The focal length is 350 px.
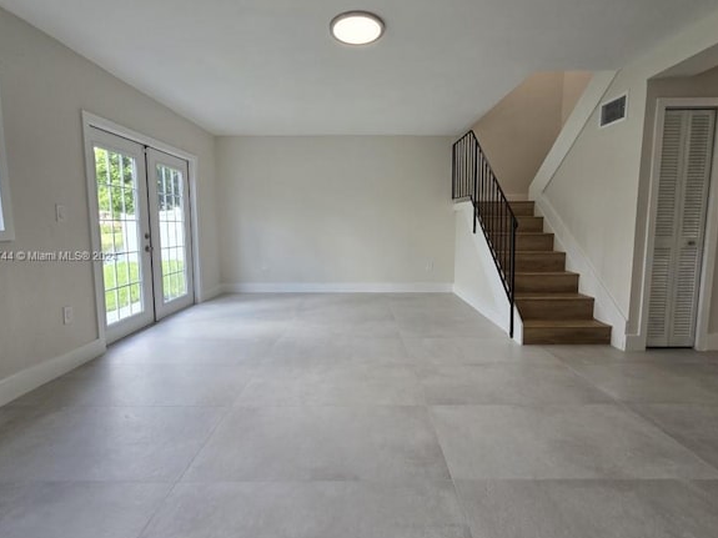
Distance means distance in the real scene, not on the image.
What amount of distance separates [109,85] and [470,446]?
4.19m

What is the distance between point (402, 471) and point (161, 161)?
14.2 ft

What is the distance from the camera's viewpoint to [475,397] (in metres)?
2.45

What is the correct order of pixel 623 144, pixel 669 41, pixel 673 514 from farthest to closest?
1. pixel 623 144
2. pixel 669 41
3. pixel 673 514

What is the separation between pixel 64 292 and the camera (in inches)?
109

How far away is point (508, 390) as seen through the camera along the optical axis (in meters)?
2.56

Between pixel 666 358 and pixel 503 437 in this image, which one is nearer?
pixel 503 437

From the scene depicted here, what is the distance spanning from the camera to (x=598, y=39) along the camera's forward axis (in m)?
2.65

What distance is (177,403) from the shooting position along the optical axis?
2.35 metres

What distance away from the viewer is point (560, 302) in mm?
3728

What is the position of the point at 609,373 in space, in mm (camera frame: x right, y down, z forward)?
(1970, 820, 2826)

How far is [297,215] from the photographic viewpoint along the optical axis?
590 centimetres

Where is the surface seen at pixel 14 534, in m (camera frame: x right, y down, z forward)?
(-1.33, 1.02, 1.38)

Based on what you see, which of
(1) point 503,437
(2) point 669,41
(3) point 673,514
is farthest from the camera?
(2) point 669,41

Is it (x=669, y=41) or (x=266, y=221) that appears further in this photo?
(x=266, y=221)

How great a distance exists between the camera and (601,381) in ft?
8.84

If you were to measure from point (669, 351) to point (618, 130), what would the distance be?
2.11 metres

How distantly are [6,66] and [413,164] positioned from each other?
4819 millimetres

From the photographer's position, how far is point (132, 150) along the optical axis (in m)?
3.70

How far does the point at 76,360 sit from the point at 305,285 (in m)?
3.47

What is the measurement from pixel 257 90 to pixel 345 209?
8.31 feet

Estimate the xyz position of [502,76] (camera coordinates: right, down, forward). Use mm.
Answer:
(1385, -1866, 3362)

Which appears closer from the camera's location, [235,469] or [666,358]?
[235,469]
